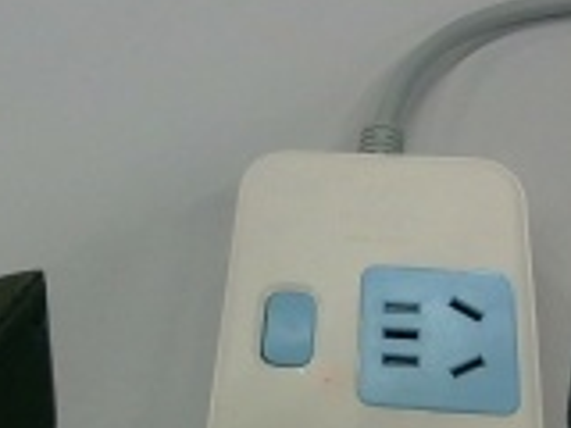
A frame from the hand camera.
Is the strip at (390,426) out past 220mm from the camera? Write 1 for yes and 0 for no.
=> 0
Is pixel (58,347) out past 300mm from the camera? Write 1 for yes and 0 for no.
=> 0
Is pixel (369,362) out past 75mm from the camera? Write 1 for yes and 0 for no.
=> 1
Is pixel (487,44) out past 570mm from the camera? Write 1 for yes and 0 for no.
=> 0
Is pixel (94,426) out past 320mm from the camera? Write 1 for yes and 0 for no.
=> 0
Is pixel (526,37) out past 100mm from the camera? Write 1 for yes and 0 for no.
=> 1
